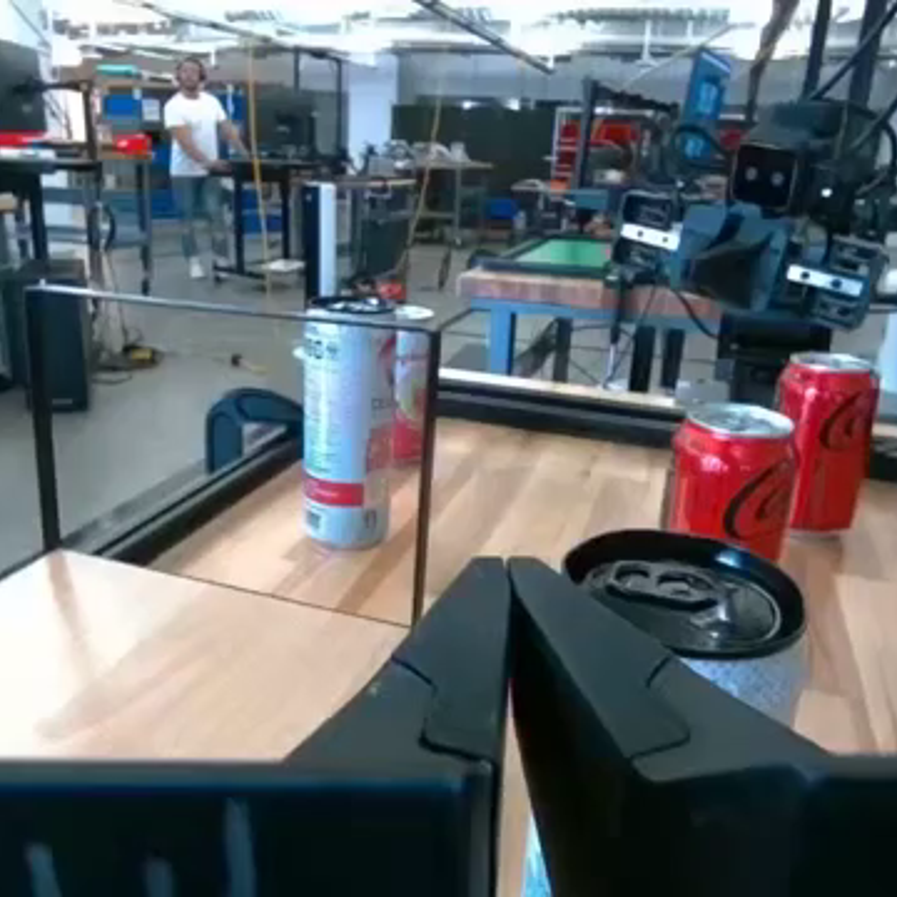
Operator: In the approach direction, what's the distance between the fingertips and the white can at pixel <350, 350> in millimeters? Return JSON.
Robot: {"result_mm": 377}
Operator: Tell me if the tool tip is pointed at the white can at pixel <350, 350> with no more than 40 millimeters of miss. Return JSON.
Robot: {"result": false}
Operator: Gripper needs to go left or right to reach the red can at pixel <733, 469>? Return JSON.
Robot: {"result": "right"}
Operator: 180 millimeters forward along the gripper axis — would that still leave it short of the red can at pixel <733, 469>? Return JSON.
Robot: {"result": true}
